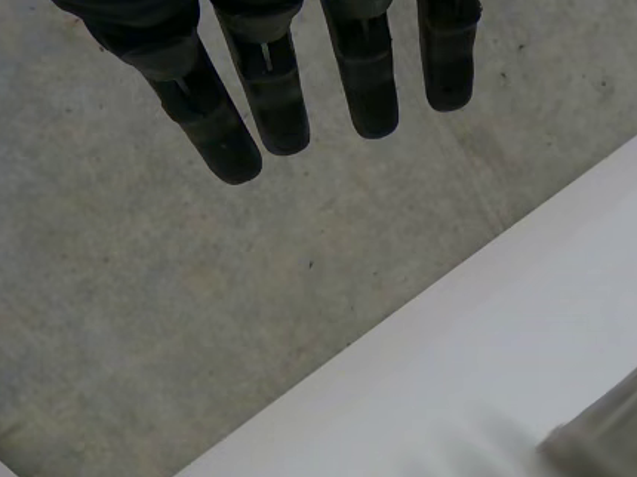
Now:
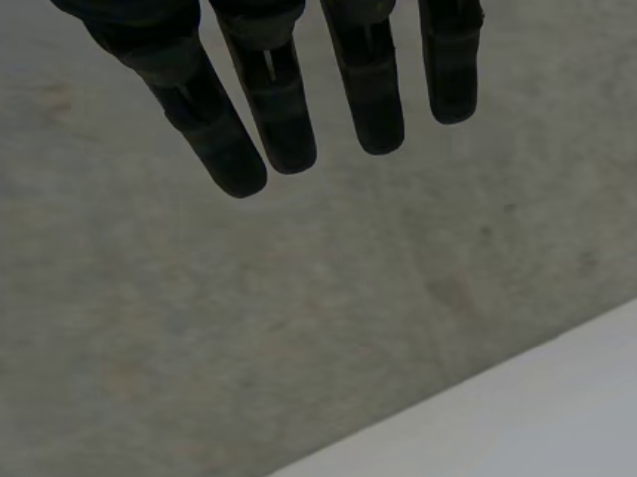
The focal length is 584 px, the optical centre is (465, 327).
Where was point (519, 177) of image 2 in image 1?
[525, 13]
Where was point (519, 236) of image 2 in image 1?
[535, 75]
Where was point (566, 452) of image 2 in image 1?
[631, 240]
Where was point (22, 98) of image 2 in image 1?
[38, 17]
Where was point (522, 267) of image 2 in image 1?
[543, 106]
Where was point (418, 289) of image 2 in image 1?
[450, 145]
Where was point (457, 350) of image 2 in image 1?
[497, 199]
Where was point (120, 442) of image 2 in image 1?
[213, 336]
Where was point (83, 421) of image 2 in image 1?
[176, 323]
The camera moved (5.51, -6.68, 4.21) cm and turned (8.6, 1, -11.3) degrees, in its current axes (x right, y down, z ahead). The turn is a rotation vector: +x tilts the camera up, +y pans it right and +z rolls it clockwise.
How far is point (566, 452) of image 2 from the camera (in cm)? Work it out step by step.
Match in image 1: (631, 240)
Lens distortion: small
With the camera's turn undone = (631, 240) rotated by (-8.6, -1, 11.3) degrees = (624, 361)
Shift in y = 361 - 452 = -91 px
Pixels from centre = 361 - 327 = 34 px
Depth = (focal length × move down - pixels from centre × move ahead) / shift = (584 × (-6.68) - 34 × 4.21) / (-91) = (-3901.12 - 143.14) / (-91) = -4044.26 / (-91) = 44.4 cm
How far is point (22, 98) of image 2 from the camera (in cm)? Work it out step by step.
Match in image 1: (38, 17)
Lens distortion: small
With the camera's turn undone = (38, 17) rotated by (-8.6, -1, 11.3) degrees = (111, 47)
Shift in x = 111 - 22 = 89 px
Pixels from centre = 111 - 465 = -354 px
Depth = (focal length × move right - pixels from centre × move ahead) / shift = (584 × 5.51 - (-354) × 4.21) / 89 = (3217.84 - (-1490.34)) / 89 = 4708.18 / 89 = 52.9 cm
